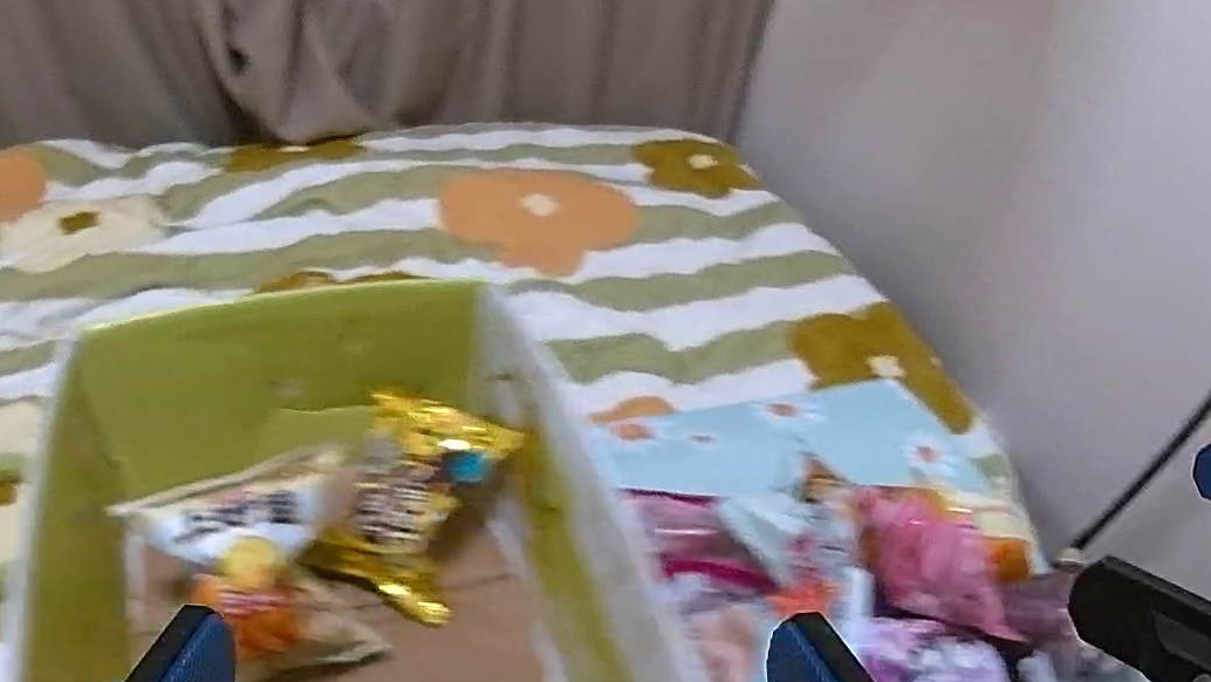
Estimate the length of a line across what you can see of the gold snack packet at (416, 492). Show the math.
Actual size ≈ 11.1 cm
Opposite edges: (376, 590), (452, 407)
Apparent size = √((452 - 376)² + (590 - 407)²) = 198 px
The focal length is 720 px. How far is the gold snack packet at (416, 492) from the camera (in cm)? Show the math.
Depth = focal length × actual size / apparent size = 720 × 11.1 / 198 = 40.4 cm
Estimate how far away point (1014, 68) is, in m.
0.751
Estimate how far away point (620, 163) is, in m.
1.213
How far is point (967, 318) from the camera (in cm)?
95.9
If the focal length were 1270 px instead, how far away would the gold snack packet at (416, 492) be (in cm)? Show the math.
Depth = focal length × actual size / apparent size = 1270 × 11.1 / 198 = 71.2 cm
